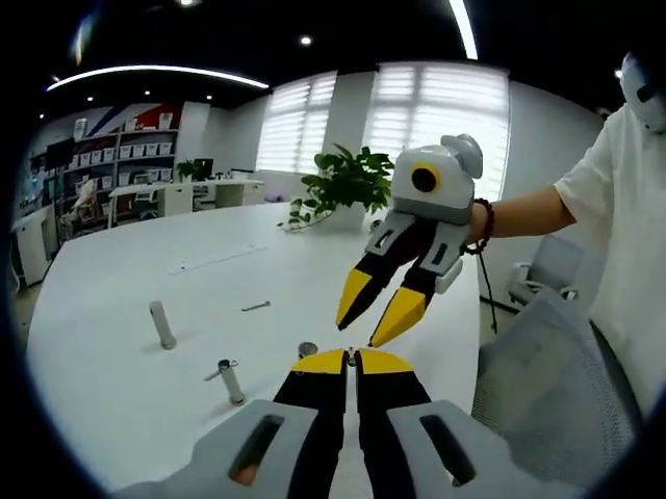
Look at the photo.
Next, the distance between the point at (242, 335) and the point at (443, 268). Measure in inches. Round it. -> ~11 inches
Check: the point at (500, 155) nearer than 160 inches to camera? True or false? -> true
In this picture, how far from the camera is the point at (443, 268) (inches)? Round it. -> ~6 inches
Depth of the point at (297, 242) from the viewer (inches)? Round it. -> ~27 inches
The point at (242, 335) is less than 20 inches from camera, true? True or false? -> true
Is the point at (279, 374) located more distant from the camera compared to the point at (500, 180)? True or false? -> false
Looking at this photo, what's the depth of the point at (246, 89) (inches)? Round it. -> ~139 inches
